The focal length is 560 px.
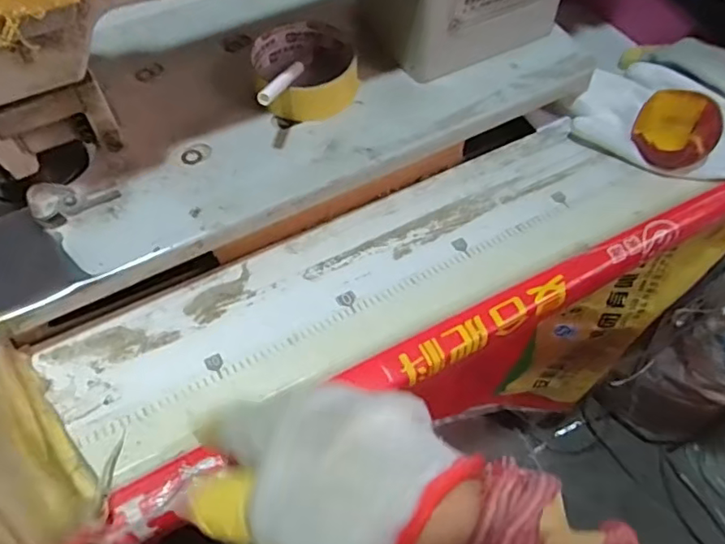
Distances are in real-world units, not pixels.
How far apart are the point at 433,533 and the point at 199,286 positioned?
27.1 cm

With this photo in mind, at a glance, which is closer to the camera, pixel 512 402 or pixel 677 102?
pixel 677 102

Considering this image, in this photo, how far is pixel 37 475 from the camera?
1.063 feet

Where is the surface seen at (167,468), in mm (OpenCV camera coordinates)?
(-117, 119, 346)

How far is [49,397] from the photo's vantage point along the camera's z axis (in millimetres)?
368

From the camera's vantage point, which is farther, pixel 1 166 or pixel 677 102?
pixel 677 102

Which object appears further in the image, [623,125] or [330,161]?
[623,125]

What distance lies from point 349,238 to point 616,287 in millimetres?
353

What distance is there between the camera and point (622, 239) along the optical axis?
439 mm

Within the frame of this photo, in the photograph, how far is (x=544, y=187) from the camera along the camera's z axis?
47.1cm

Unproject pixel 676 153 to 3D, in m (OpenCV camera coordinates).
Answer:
(0.258, -0.097, 0.449)

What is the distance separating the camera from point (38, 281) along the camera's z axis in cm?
35.5

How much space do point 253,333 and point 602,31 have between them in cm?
47.2

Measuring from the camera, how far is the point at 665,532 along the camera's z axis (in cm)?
112.8

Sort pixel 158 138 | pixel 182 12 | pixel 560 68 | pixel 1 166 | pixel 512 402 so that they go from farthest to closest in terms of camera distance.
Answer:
pixel 512 402
pixel 182 12
pixel 560 68
pixel 158 138
pixel 1 166

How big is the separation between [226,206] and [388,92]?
160 mm

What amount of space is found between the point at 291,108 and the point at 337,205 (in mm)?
81

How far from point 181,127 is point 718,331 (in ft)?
2.224

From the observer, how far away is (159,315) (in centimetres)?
40.0

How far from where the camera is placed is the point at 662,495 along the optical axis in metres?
1.117

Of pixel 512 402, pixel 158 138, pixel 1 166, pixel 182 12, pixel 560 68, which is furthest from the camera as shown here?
pixel 512 402

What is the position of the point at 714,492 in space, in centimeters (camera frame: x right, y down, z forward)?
(67.4, 42.3, 104.5)

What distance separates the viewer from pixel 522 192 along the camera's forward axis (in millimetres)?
468
